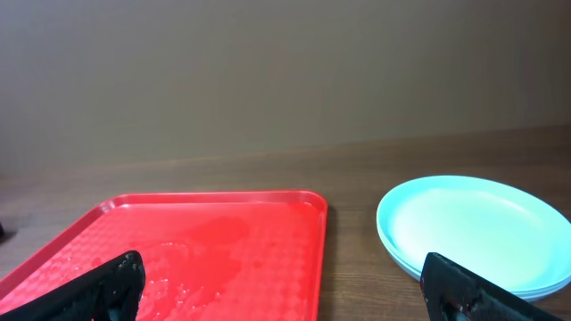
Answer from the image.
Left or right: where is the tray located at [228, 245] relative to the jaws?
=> left
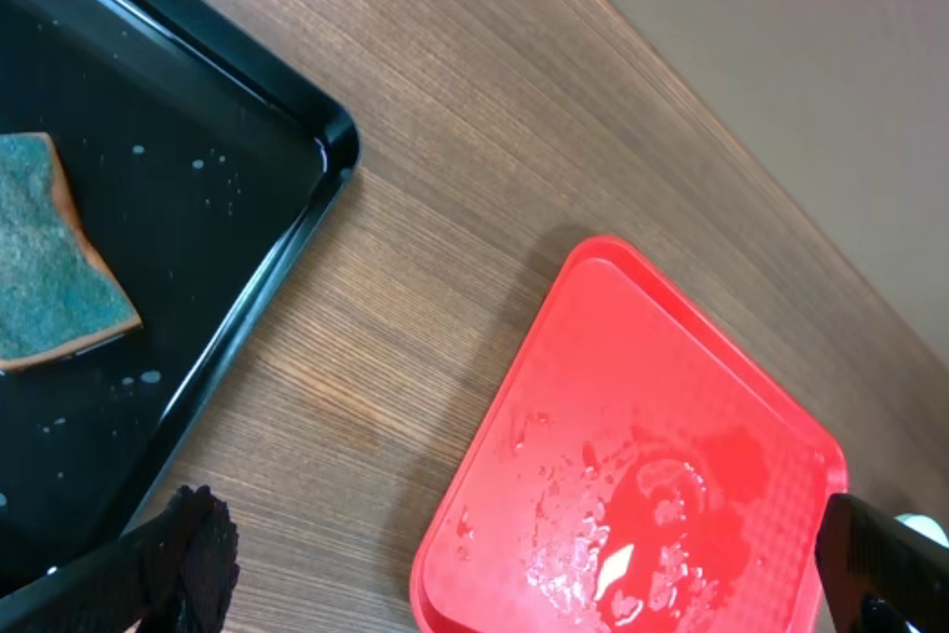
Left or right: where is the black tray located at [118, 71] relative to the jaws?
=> left
